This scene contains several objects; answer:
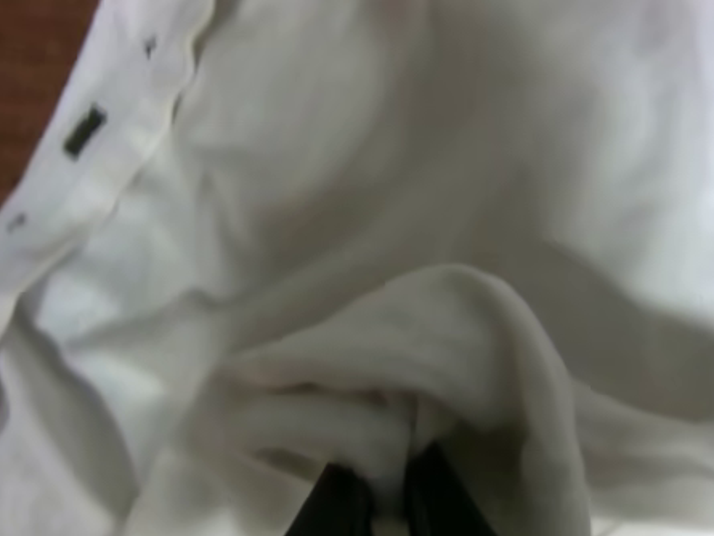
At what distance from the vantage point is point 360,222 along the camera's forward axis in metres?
0.138

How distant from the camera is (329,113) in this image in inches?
5.42

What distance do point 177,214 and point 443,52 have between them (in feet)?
0.269

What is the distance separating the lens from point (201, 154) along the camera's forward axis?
0.447 feet

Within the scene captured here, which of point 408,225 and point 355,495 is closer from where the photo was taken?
point 355,495

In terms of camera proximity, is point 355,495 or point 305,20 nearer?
point 355,495

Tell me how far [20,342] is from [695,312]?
0.176 meters

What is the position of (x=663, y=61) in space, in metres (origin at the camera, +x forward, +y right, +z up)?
(0.135, 0.083, 0.056)

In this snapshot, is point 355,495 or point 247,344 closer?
point 355,495

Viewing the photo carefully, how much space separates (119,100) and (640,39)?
0.137 metres

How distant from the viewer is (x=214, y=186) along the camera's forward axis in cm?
13.7

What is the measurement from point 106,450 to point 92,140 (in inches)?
3.06

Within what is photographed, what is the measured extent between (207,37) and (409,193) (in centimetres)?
6.6

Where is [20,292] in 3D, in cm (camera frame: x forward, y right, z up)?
(13.4, -8.4, -0.6)

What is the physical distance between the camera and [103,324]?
0.445 feet

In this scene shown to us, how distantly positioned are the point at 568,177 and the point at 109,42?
0.411 ft

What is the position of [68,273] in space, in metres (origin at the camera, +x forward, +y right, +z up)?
(0.136, -0.073, -0.001)

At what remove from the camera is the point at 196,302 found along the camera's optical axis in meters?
0.136

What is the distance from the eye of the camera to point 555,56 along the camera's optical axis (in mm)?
137

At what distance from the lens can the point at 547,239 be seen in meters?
0.137

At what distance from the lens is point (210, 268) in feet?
0.448
